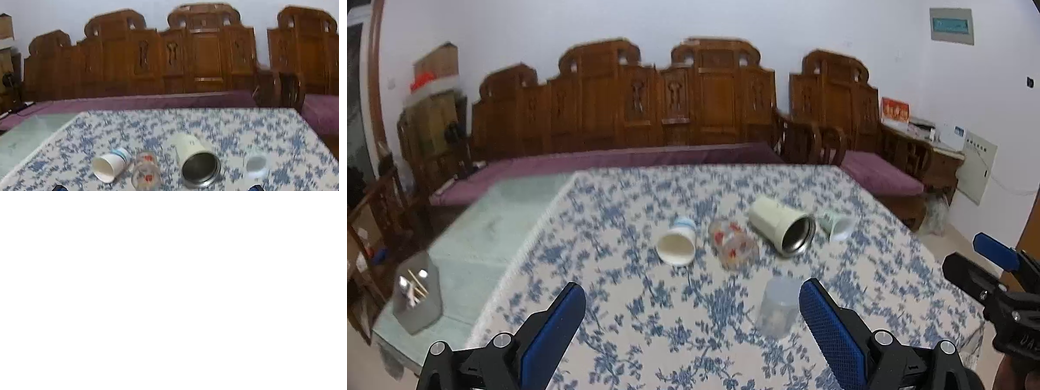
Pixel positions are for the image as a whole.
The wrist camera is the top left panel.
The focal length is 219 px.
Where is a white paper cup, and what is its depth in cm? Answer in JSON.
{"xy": [111, 164], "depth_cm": 49.9}
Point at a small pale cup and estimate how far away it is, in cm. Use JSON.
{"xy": [256, 163], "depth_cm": 46.3}
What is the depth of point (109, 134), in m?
0.774
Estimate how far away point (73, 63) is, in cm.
173.7
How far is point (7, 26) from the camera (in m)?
1.752
